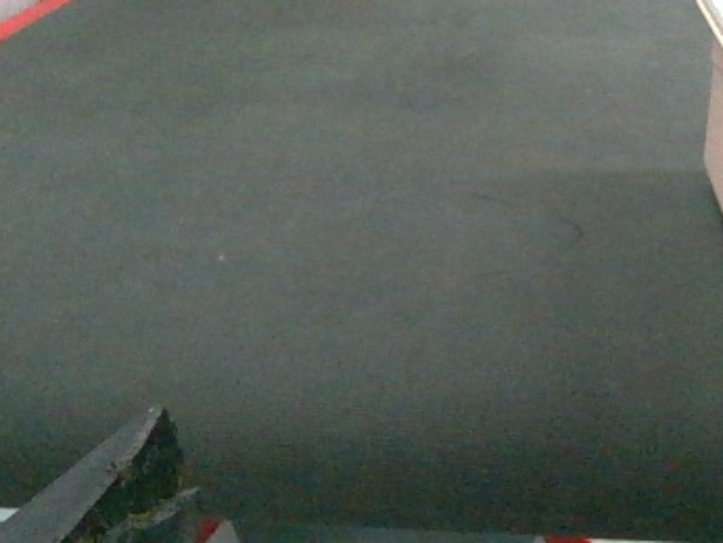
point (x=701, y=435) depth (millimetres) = 411
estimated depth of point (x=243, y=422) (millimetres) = 447
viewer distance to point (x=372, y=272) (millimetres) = 538
